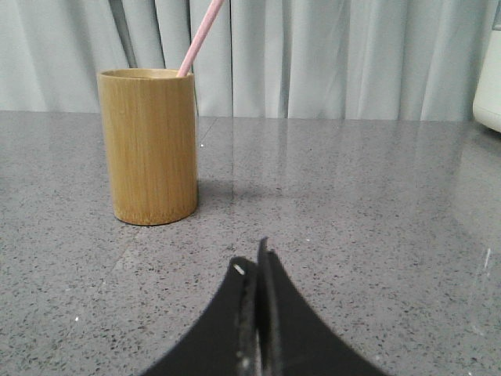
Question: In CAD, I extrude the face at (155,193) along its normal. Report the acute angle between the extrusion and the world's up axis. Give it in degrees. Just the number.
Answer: 89

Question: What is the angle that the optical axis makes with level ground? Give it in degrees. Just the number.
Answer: 23

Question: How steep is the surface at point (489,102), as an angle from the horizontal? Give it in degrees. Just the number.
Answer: 85

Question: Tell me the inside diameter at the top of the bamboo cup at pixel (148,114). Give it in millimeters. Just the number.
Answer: 74

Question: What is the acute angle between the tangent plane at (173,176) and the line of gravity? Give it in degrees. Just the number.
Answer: 1

